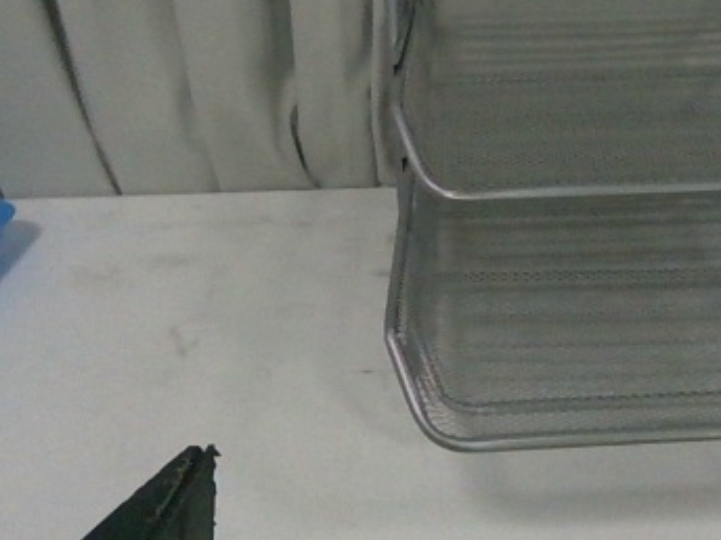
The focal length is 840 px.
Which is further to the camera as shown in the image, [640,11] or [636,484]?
[640,11]

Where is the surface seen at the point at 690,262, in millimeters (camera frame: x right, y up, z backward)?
(249, 6, -606)

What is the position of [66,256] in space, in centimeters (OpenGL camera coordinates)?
(-23.6, 1.1, -70.5)

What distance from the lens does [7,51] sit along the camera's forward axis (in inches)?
27.16

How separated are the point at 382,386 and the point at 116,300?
0.757ft

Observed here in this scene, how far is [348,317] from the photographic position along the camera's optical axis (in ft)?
1.958

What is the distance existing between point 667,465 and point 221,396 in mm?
273

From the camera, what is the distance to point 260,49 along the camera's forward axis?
0.669 meters

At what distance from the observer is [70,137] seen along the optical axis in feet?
2.416

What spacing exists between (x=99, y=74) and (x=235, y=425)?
33.5 cm

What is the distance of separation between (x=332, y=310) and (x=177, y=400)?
0.419 feet

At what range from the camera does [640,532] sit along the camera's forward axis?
0.411 m

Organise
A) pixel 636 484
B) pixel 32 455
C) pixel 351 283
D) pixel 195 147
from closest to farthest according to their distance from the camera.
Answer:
pixel 636 484 < pixel 32 455 < pixel 351 283 < pixel 195 147

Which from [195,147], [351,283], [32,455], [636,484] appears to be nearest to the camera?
[636,484]

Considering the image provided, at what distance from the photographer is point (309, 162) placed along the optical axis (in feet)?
2.388

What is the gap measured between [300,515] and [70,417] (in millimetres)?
175

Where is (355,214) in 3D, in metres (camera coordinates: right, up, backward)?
(-0.003, 0.048, -0.723)

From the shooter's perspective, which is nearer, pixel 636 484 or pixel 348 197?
pixel 636 484

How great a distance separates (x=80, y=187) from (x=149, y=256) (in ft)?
0.427

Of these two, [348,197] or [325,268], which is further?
[348,197]

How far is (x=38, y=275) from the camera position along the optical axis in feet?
2.255

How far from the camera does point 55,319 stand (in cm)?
63.0

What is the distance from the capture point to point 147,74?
0.694 m
